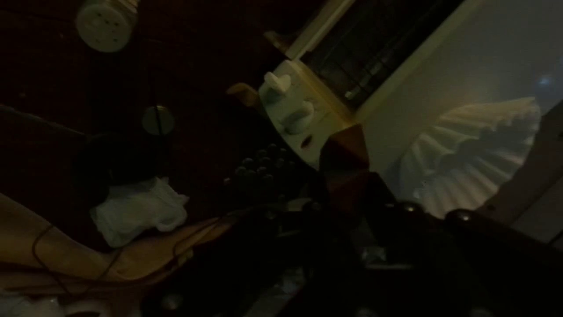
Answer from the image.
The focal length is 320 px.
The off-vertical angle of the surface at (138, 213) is 73°.
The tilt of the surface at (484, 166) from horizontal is 53°.
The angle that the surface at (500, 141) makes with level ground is 36°.
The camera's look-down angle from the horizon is 49°.
